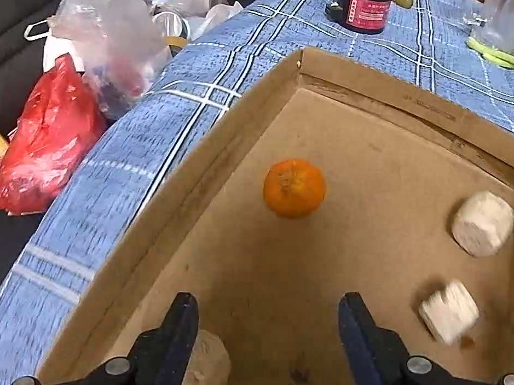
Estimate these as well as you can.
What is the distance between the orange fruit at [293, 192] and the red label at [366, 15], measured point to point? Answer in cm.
24.6 cm.
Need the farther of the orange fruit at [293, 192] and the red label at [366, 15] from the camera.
The red label.
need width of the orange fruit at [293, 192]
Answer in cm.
3.3 cm.
